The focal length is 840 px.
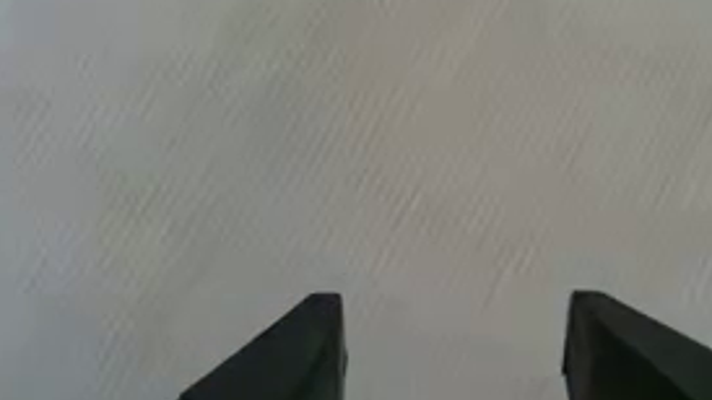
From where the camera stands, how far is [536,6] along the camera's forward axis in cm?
14.9

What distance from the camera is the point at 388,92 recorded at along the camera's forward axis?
0.143m

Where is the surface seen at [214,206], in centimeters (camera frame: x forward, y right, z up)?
(13.7, -2.3, -0.1)

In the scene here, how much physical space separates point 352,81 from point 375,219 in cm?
2.4

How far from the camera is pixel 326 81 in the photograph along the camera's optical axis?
0.142 meters

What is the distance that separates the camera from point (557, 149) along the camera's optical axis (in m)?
0.145

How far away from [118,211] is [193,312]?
0.020 metres

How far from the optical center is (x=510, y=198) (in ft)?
0.469

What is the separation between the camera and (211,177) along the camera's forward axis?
0.452 feet

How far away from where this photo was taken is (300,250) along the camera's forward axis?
137mm

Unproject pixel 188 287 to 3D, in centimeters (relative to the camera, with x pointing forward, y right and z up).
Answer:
(13.4, -2.7, -1.4)

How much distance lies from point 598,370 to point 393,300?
51mm

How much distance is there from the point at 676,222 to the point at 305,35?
7.2 cm

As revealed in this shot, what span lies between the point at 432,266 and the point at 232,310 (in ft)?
0.109

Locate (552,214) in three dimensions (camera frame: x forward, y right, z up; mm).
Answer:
(143, 33, -2)

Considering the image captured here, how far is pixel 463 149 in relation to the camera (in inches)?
5.64

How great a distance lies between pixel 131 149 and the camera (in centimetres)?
13.7

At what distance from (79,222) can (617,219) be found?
0.090 metres
